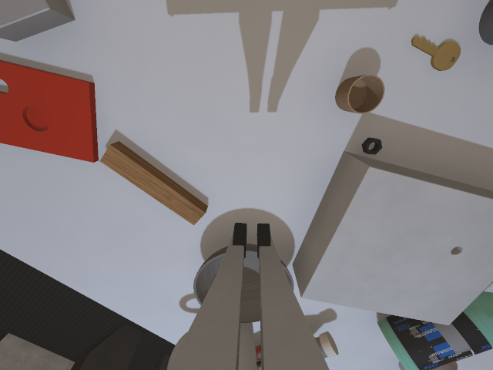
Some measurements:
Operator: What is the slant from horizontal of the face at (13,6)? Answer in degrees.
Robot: 0
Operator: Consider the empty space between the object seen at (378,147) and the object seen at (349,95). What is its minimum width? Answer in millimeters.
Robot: 34
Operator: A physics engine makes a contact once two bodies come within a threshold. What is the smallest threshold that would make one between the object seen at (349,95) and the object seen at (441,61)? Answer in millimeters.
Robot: 47
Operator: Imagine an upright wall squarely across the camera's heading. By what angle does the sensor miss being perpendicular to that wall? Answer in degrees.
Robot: 24
